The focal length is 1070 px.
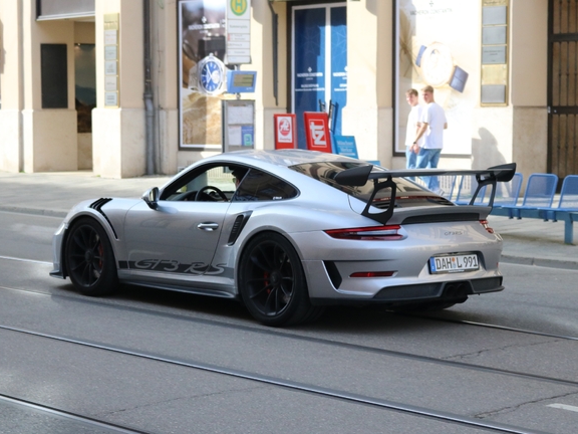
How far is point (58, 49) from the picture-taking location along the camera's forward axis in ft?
89.3

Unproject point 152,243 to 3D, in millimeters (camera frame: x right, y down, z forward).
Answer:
(-1106, 215, 8611)

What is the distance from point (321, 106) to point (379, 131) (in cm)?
202

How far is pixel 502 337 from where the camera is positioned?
24.5 feet

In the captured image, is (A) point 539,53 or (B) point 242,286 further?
(A) point 539,53

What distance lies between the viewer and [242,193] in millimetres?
8183

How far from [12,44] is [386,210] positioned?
70.8ft

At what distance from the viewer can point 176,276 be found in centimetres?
844

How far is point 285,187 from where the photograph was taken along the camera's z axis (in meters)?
7.93

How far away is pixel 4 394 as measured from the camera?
572 cm

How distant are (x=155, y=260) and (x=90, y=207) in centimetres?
96

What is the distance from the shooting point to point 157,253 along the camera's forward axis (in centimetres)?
857

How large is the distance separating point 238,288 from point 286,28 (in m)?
15.9

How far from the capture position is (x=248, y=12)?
18.5 meters

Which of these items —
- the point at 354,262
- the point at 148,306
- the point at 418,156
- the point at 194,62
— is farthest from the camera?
the point at 194,62

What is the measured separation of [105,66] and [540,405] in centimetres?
2046

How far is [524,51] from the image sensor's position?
18.8 metres

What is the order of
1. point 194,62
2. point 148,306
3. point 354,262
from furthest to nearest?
point 194,62, point 148,306, point 354,262

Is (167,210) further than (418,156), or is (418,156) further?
(418,156)

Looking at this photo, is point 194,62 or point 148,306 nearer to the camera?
point 148,306

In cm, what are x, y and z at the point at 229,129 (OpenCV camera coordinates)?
(-96, -141, 1707)

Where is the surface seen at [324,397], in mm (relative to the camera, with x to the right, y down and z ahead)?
(190, 963, 5690)

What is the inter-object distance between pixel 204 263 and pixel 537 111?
12320mm
